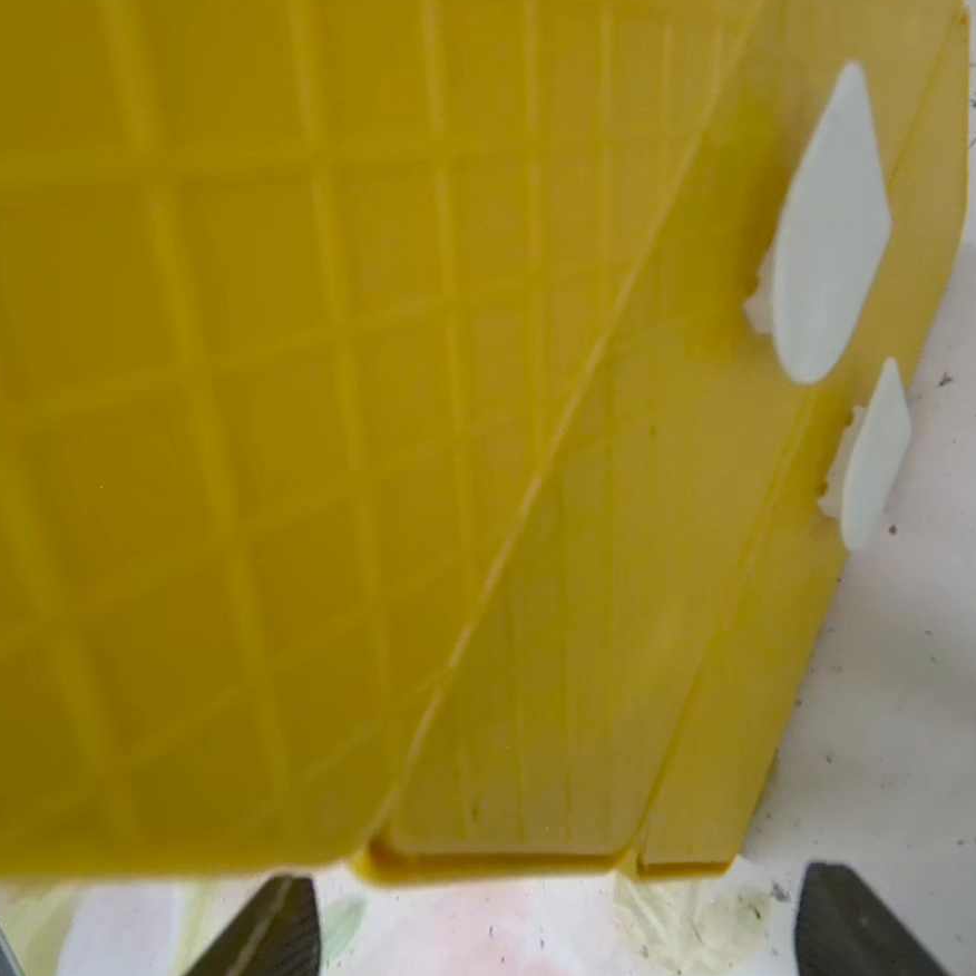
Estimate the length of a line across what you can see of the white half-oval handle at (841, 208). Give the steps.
Actual size ≈ 3.8 cm
Edges: (782, 366), (873, 123)
Size in the image = sqrt((873 - 782)^2 + (366 - 123)^2) = 259 px
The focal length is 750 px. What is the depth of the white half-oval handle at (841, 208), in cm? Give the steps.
Distance = focal length * actual size / size in the image = 750 * 3.8 / 259 = 11.0 cm
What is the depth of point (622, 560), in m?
0.094
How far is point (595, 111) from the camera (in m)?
0.065
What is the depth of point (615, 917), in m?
0.199
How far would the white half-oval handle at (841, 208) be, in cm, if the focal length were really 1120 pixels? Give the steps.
Distance = focal length * actual size / size in the image = 1120 * 3.8 / 259 = 16.4 cm
